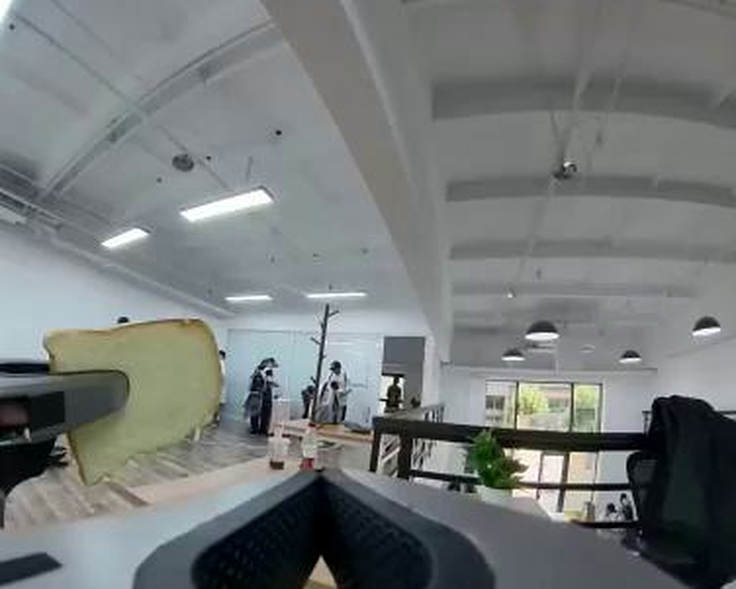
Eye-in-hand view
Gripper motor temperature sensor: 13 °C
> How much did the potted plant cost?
The photo can't tell me that.
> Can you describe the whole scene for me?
A large, bright indoor space with a white ceiling is seen from a camera above dark gripper fingers, with a slice of bread held in another gripper on the left. Several people stand in the background near a coat rack and glass panels. On the right there are a dark railing, a green potted plant, hanging lamps and a chair with something black draped over it.
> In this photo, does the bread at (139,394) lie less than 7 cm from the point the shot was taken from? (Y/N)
N
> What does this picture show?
It shows a slice of bread held by a gripper in a spacious, white-walled room with people in the background.
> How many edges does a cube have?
Twelve edges
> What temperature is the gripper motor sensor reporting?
13 °C
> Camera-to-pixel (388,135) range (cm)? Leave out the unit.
122
